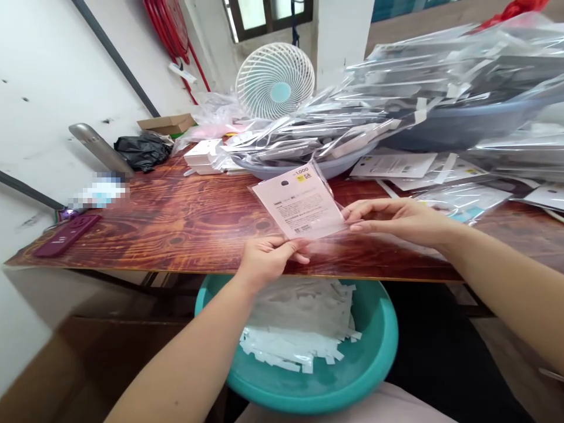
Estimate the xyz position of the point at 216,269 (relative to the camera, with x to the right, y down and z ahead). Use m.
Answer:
(-0.114, 0.134, 0.307)

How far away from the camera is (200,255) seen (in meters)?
0.332

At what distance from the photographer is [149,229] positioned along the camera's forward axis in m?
0.404

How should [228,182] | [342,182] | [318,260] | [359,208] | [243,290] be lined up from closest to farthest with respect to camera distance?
[243,290]
[359,208]
[318,260]
[342,182]
[228,182]

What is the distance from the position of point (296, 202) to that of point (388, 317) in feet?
0.795

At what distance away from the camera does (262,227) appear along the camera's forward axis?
375 millimetres

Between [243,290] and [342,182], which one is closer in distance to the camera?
[243,290]

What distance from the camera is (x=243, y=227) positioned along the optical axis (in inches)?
15.04

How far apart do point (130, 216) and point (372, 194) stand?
612 millimetres

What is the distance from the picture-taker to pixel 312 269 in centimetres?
29.7

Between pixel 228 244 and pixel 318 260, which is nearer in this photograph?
pixel 318 260

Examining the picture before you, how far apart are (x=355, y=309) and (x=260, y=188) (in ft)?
1.106

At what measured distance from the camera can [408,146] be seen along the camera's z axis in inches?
19.11

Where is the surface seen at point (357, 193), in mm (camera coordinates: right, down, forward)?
(160, -53, 430)

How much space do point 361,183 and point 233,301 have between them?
407 mm

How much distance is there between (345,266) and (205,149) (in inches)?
22.22

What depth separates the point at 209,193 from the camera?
49.7 centimetres

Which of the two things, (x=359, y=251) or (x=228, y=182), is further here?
(x=228, y=182)

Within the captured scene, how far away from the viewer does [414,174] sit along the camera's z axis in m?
0.395

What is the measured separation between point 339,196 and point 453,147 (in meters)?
0.264

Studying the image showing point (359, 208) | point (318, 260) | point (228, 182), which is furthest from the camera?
point (228, 182)

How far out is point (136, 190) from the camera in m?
0.568

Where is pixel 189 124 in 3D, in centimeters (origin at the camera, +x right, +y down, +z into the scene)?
(-43.3, -53.7, 79.8)
